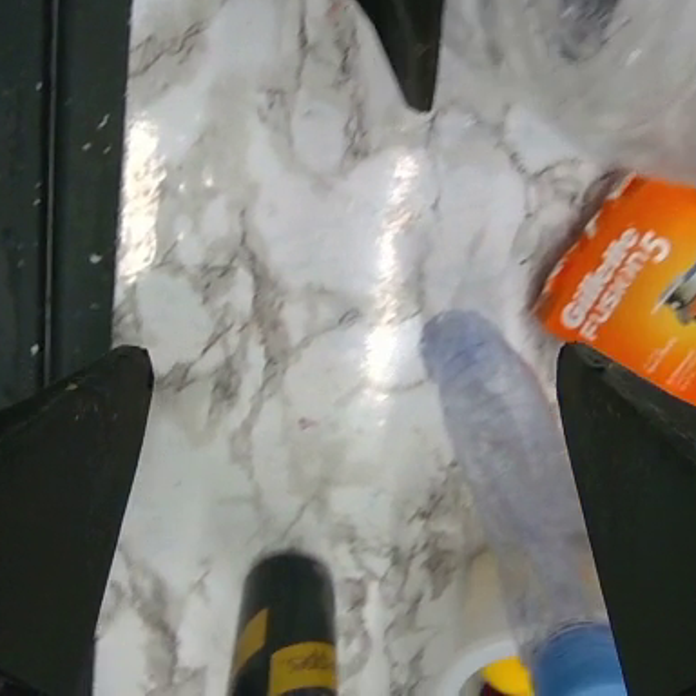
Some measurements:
- Is the blue cap near (x=579, y=664) lost if only the left half of the frame is kept?
= yes
- A person stands in front of the camera, facing it. Which of their hands, left or right, is nearer to the blue cap near (x=579, y=664)?
= left
